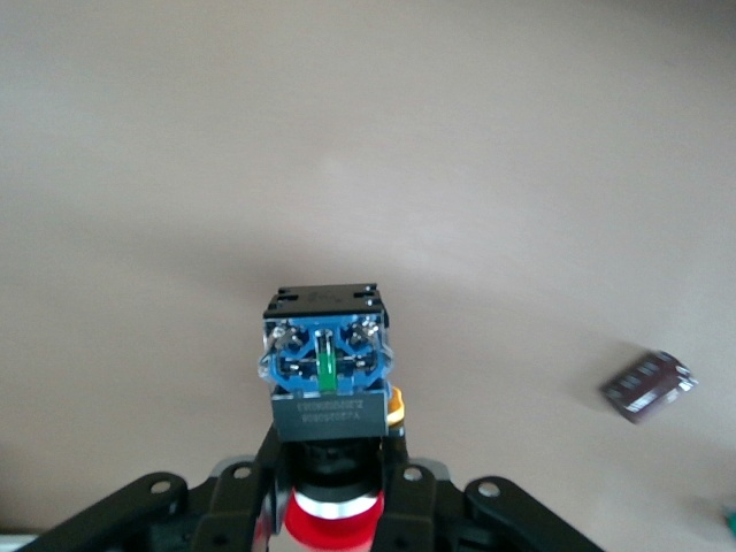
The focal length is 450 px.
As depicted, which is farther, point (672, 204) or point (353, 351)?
point (672, 204)

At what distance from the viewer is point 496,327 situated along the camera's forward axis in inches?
13.23

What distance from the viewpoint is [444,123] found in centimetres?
32.6

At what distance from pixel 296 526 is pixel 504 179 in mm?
272

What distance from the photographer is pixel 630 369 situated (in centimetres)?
33.2

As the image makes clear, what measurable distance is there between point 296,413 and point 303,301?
3.3 cm

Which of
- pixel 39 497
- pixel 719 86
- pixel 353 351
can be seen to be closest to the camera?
pixel 353 351

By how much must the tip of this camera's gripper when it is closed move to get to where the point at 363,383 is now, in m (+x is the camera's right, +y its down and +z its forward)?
(0.009, -0.030, -0.040)

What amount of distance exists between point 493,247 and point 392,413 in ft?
0.690

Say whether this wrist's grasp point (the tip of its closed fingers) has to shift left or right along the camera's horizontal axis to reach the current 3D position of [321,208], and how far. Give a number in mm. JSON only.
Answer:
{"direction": "left", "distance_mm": 26}

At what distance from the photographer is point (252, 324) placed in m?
0.338

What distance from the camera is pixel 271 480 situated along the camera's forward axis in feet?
0.402

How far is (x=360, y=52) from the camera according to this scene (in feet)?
1.061

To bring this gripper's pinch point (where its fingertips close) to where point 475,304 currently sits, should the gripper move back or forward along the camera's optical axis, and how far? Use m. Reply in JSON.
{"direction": "forward", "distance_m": 0.171}

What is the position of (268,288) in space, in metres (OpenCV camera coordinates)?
(-0.077, 0.008, 0.336)

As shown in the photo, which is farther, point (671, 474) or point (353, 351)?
point (671, 474)

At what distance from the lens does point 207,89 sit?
0.326 meters

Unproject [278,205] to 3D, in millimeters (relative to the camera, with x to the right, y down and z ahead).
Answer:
(-68, -54, 331)

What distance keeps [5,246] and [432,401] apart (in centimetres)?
34.6

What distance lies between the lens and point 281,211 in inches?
13.05

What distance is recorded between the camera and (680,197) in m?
0.328

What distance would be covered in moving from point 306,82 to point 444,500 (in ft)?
0.982

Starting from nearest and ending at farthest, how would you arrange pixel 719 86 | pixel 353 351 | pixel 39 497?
1. pixel 353 351
2. pixel 719 86
3. pixel 39 497

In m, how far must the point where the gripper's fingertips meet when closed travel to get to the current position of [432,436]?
0.198

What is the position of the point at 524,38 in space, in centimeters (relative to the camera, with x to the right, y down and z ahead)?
(11.2, -17.4, 32.2)

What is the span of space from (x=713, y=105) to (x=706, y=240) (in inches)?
3.91

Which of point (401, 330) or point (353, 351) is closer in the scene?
point (353, 351)
